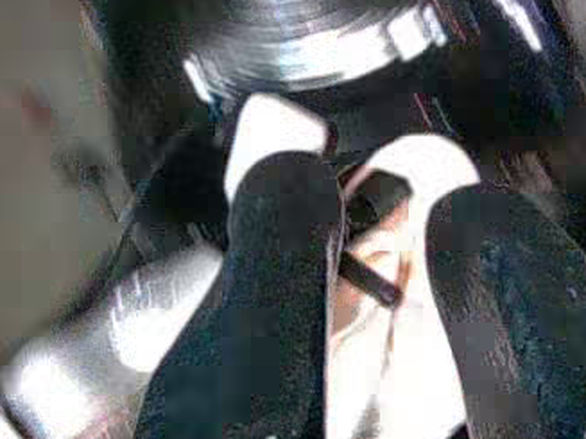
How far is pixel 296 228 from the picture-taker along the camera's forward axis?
3.16 inches

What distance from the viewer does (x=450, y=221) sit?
91 mm

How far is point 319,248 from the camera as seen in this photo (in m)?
0.078

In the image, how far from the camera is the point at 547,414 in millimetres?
63

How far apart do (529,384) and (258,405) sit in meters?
0.025

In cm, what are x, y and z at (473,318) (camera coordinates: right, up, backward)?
(2.0, -1.1, -8.1)

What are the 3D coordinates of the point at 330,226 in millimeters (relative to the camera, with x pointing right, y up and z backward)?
(4, -1, -83)

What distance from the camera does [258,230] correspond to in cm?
8.1

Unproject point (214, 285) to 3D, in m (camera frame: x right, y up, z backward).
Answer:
(-0.008, -0.007, -0.077)

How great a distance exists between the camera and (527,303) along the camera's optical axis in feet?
0.236

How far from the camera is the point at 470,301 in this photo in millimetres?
82

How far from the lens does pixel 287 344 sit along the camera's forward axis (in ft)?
0.217

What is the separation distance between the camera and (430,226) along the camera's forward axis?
99 millimetres
